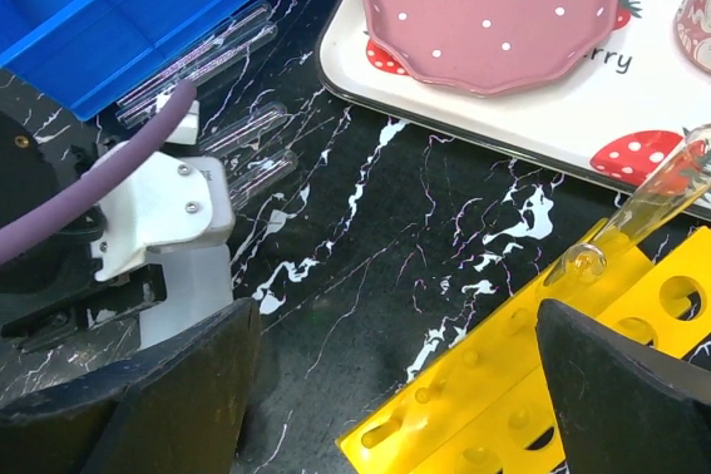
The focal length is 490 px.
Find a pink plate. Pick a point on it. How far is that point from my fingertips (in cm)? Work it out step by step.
Where the fingertips would meet: at (396, 310), depth ~ 14.9 cm
Pink plate: at (485, 18), depth ~ 37.4 cm
Ahead = object depth - fingertip depth = 37.4 - 14.9 = 22.5 cm
Right of the fingertips ~ 6.6 cm
Down from the fingertips ~ -19.4 cm
Total distance = sqrt(ahead**2 + right**2 + down**2) = sqrt(22.5**2 + 6.6**2 + (-19.4)**2) = 30.4 cm
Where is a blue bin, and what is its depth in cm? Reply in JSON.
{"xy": [94, 14], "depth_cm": 34.1}
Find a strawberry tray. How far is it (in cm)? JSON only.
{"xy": [602, 124], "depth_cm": 35.2}
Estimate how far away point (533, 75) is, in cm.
35.6
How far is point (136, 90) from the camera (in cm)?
40.3
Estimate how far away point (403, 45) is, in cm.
37.6
